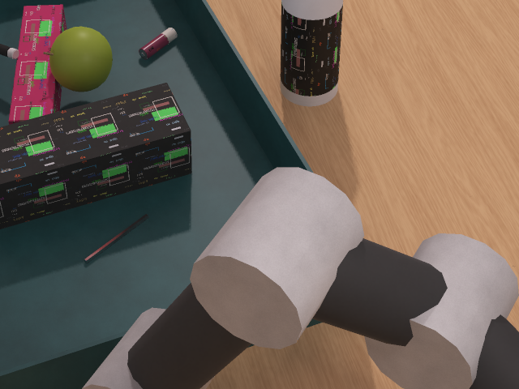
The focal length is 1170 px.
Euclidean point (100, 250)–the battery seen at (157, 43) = 1.0 feet
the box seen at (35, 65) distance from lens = 4.2 feet
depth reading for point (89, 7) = 4.6 feet
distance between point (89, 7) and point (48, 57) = 0.5 feet
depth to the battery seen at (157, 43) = 4.4 feet
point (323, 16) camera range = 3.9 feet
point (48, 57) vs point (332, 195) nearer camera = Point (332, 195)
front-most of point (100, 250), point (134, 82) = Point (100, 250)
